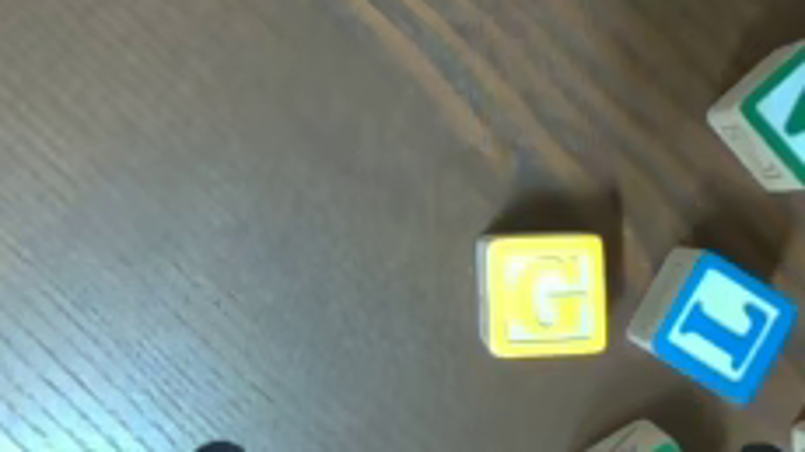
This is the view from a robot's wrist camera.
> How wide should I open the fingers to get around the yellow cube at (544, 289)?
1.2 inches
